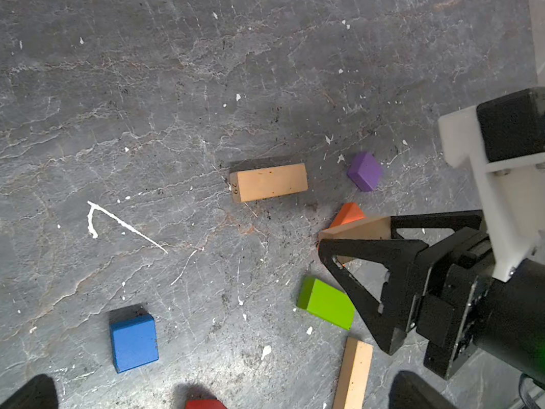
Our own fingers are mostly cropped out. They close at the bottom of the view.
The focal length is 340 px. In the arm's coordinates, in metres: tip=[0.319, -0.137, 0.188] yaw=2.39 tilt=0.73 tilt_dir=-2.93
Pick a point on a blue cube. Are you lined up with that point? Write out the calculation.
Blue cube: at (134, 333)
Spot straight below the gripper: (112, 300)
Error right in the image ≈ 0.013 m
Error up in the image ≈ -0.021 m
Image right, in the arm's axes = (cos(yaw), sin(yaw)) = (cos(2.39), sin(2.39)) = (-0.731, 0.683)
Image up, in the arm's axes = (-sin(yaw), cos(yaw)) = (-0.683, -0.731)
Move = error right · image right + error up · image up = 0.013 · (-0.731, 0.683) + (-0.021) · (-0.683, -0.731) = (0.005, 0.024) m
New position = tip + move = (0.319, -0.137) + (0.005, 0.024) = (0.324, -0.113) m
Distance to move = √(0.005² + 0.024²) = 0.025 m
Lined up (within 0.02 m)? 0.025 ≥ 0.02, so no
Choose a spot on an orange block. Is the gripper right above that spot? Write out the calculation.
Orange block: at (352, 208)
Spot straight below the gripper: (112, 300)
Error right in the image ≈ 0.232 m
Error up in the image ≈ 0.069 m
Image right, in the arm's axes = (cos(yaw), sin(yaw)) = (cos(2.39), sin(2.39)) = (-0.731, 0.683)
Image up, in the arm's axes = (-sin(yaw), cos(yaw)) = (-0.683, -0.731)
Move = error right · image right + error up · image up = 0.232 · (-0.731, 0.683) + 0.069 · (-0.683, -0.731) = (-0.217, 0.108) m
New position = tip + move = (0.319, -0.137) + (-0.217, 0.108) = (0.102, -0.029) m
Distance to move = √((-0.217)² + 0.108²) = 0.242 m
Lined up (within 0.02 m)? 0.242 ≥ 0.02, so no
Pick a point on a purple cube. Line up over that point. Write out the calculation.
Purple cube: at (365, 168)
Spot straight below the gripper: (112, 300)
Error right in the image ≈ 0.251 m
Error up in the image ≈ 0.110 m
Image right, in the arm's axes = (cos(yaw), sin(yaw)) = (cos(2.39), sin(2.39)) = (-0.731, 0.683)
Image up, in the arm's axes = (-sin(yaw), cos(yaw)) = (-0.683, -0.731)
Move = error right · image right + error up · image up = 0.251 · (-0.731, 0.683) + 0.110 · (-0.683, -0.731) = (-0.259, 0.091) m
New position = tip + move = (0.319, -0.137) + (-0.259, 0.091) = (0.060, -0.046) m
Distance to move = √((-0.259)² + 0.091²) = 0.275 m
Lined up already (within 0.02 m)? 0.275 ≥ 0.02, so no
